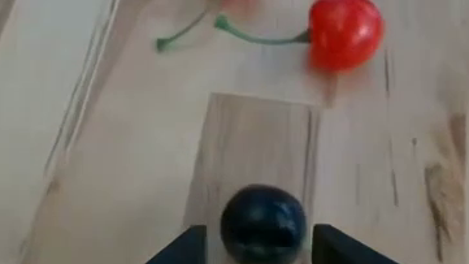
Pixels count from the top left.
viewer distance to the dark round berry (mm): 117
